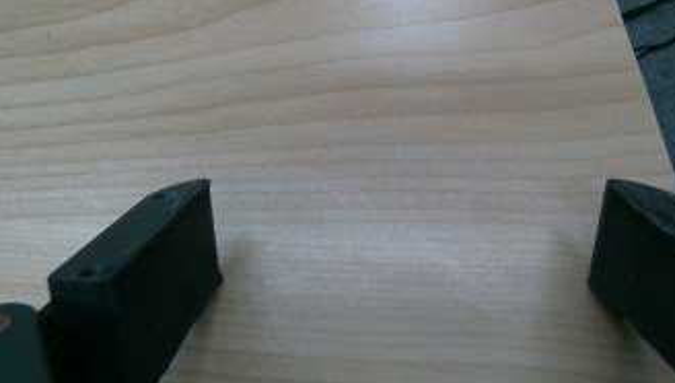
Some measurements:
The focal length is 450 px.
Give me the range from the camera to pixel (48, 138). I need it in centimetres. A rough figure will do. Approximately 13 centimetres.
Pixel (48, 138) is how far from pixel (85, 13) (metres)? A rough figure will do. Approximately 0.05 metres.
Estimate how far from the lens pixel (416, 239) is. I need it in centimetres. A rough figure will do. Approximately 11 centimetres.
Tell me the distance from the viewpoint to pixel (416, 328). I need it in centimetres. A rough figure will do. Approximately 10 centimetres.
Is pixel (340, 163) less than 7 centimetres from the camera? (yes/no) No.
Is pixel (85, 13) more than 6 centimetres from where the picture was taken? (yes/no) Yes.
